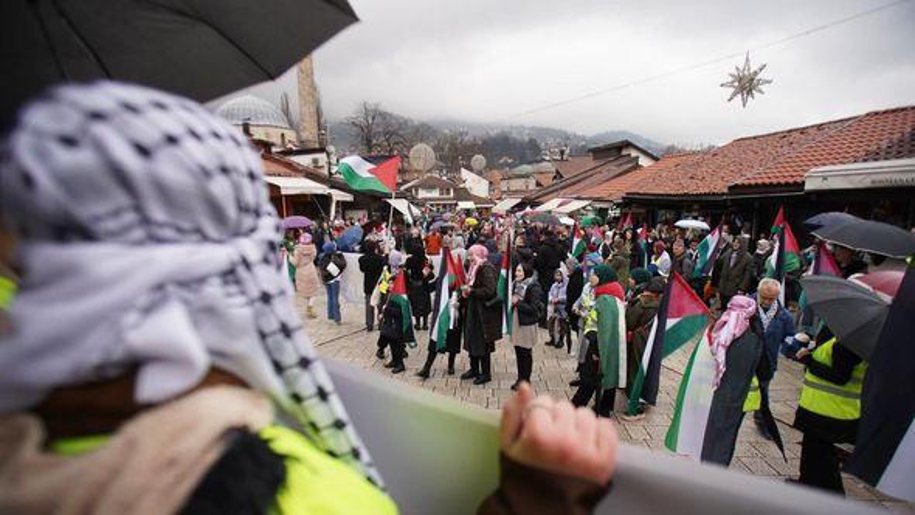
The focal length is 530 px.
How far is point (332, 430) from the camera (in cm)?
270.0
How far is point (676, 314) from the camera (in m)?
5.832
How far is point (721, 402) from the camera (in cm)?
552.2
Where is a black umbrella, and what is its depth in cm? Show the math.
Pixel: (847, 311)
Opposite edges: (807, 276), (878, 337)
Span in pixels = √((878 - 807)² + (337 - 276)²) = 94 px
Actual span ≈ 80.0 cm
Depth = focal length × actual span / span in pixels = 530 × 80.0 / 94 = 451.1 cm
